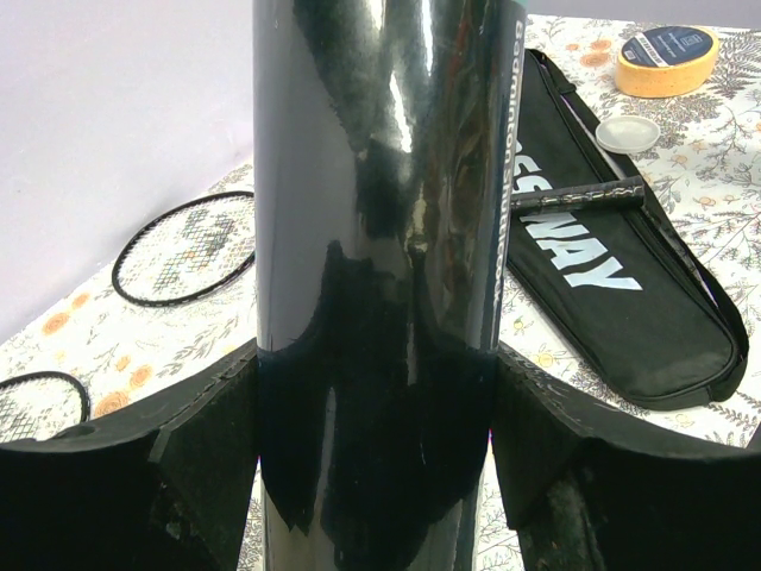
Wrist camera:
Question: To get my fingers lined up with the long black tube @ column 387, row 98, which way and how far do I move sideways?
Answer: right: 0.3 cm

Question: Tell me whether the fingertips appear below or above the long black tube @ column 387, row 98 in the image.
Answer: below

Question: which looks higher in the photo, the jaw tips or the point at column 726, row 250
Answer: the point at column 726, row 250

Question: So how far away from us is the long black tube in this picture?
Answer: 8.6 cm

